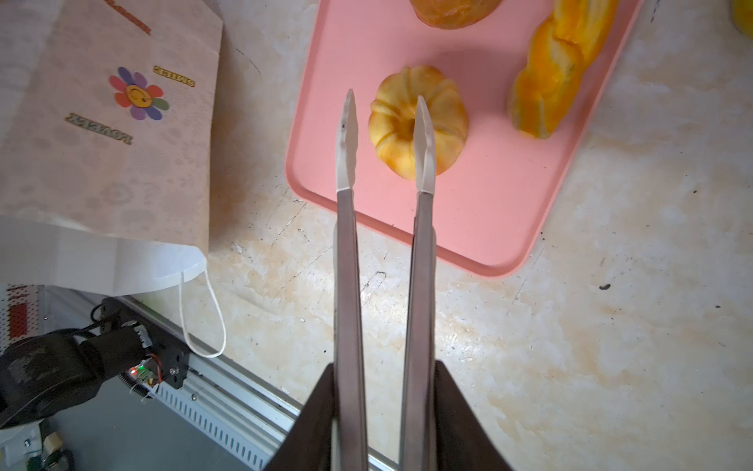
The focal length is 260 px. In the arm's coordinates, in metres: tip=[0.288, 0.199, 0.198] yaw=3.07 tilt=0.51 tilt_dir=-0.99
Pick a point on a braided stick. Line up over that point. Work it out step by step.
Braided stick: pixel (546, 81)
Where the gripper would land: (378, 381)
Error right in the image ≈ 0.084 m
Error up in the image ≈ 0.148 m
Image right, in the arm's axes = (cos(yaw), sin(yaw)) = (cos(3.07), sin(3.07)) = (-0.997, 0.072)
Image up, in the arm's axes = (-sin(yaw), cos(yaw)) = (-0.072, -0.997)
Move = error right × image right + error up × image up = 0.084 × (-0.997, 0.072) + 0.148 × (-0.072, -0.997) = (-0.094, -0.142) m
Target = tip + move = (0.288, 0.199) + (-0.094, -0.142) = (0.194, 0.057) m
Length of the move = √((-0.094)² + (-0.142)²) = 0.170 m
Already lined up (within 0.02 m)? 0.170 ≥ 0.02, so no
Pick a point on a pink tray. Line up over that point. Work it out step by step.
Pink tray: pixel (488, 212)
Where the gripper would land: (378, 381)
Error right in the image ≈ 0.048 m
Error up in the image ≈ 0.056 m
Image right, in the arm's axes = (cos(yaw), sin(yaw)) = (cos(3.07), sin(3.07)) = (-0.997, 0.072)
Image up, in the arm's axes = (-sin(yaw), cos(yaw)) = (-0.072, -0.997)
Move = error right × image right + error up × image up = 0.048 × (-0.997, 0.072) + 0.056 × (-0.072, -0.997) = (-0.052, -0.052) m
Target = tip + move = (0.288, 0.199) + (-0.052, -0.052) = (0.236, 0.147) m
Length of the move = √((-0.052)² + (-0.052)²) = 0.074 m
Already lined up (within 0.02 m)? 0.074 ≥ 0.02, so no
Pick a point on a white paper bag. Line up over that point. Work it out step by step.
White paper bag: pixel (102, 163)
Where the gripper would land: (378, 381)
Error right in the image ≈ -0.244 m
Error up in the image ≈ 0.092 m
Image right, in the arm's axes = (cos(yaw), sin(yaw)) = (cos(3.07), sin(3.07)) = (-0.997, 0.072)
Image up, in the arm's axes = (-sin(yaw), cos(yaw)) = (-0.072, -0.997)
Move = error right × image right + error up × image up = -0.244 × (-0.997, 0.072) + 0.092 × (-0.072, -0.997) = (0.237, -0.109) m
Target = tip + move = (0.288, 0.199) + (0.237, -0.109) = (0.525, 0.090) m
Length of the move = √(0.237² + (-0.109)²) = 0.261 m
Already lined up (within 0.02 m)? 0.261 ≥ 0.02, so no
